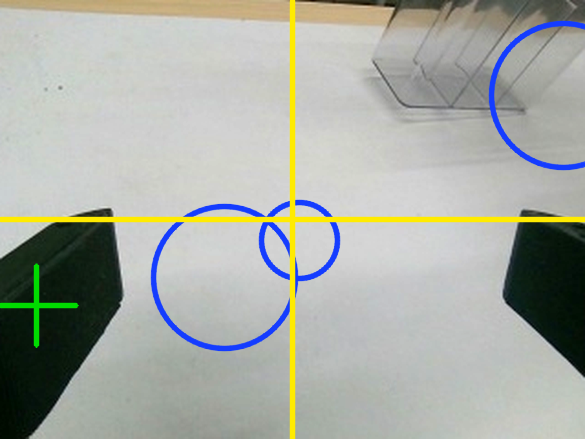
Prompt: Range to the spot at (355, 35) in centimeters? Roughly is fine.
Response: 36 cm

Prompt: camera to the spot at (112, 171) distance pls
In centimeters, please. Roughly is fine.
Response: 20 cm

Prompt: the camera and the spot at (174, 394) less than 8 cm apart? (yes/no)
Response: no

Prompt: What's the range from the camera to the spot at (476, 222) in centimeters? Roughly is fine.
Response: 23 cm

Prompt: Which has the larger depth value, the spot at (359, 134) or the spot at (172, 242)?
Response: the spot at (359, 134)

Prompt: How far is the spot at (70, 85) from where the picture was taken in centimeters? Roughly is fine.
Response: 24 cm

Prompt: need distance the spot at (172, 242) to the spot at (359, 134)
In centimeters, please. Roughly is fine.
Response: 14 cm

